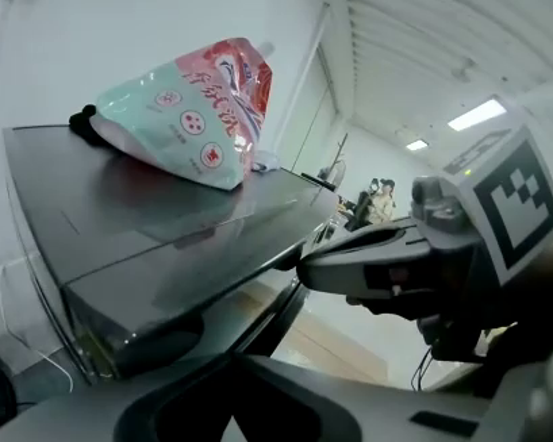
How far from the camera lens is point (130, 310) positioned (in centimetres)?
6.2

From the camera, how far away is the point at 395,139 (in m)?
4.386

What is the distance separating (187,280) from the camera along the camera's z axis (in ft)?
0.290

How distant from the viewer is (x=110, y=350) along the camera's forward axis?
0.159 feet

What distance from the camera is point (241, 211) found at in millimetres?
161

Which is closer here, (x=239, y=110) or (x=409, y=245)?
(x=409, y=245)

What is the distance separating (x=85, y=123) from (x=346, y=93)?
4489mm

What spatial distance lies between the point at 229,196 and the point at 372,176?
5027 millimetres

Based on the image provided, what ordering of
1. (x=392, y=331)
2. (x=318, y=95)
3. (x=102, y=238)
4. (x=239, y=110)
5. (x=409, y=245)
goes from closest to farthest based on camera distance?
(x=102, y=238) < (x=409, y=245) < (x=239, y=110) < (x=392, y=331) < (x=318, y=95)

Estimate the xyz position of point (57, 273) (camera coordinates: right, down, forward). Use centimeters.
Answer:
(-9.3, 1.9, 5.4)

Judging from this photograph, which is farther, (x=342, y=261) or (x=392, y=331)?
(x=392, y=331)

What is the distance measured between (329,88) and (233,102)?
381.8cm

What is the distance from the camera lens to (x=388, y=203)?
4133 mm

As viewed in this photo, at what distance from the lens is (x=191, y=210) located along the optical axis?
13.4cm

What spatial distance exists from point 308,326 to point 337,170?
174.2 cm

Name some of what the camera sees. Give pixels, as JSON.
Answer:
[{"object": "ceiling strip lights", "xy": [476, 115]}]

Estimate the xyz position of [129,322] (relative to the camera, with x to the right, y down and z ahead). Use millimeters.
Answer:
(-54, 37, 57)

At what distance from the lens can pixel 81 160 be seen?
134mm
